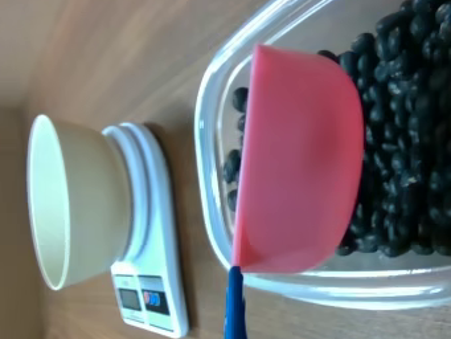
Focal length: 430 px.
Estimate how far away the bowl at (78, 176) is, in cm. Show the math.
Physical size ~ 13.9 cm
Opposite edges: (75, 125), (84, 280)
Apparent size = sqrt((84 - 75)**2 + (280 - 125)**2) = 155 px
Depth = focal length * physical size / apparent size = 430 * 13.9 / 155 = 38.6 cm
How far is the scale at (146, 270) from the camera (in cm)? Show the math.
Physical size ~ 21.6 cm
Opposite edges: (127, 123), (153, 332)
Apparent size = sqrt((153 - 127)**2 + (332 - 123)**2) = 211 px
Depth = focal length * physical size / apparent size = 430 * 21.6 / 211 = 44.0 cm
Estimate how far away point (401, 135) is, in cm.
15.8
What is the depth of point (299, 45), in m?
0.19
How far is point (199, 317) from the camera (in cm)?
39.8
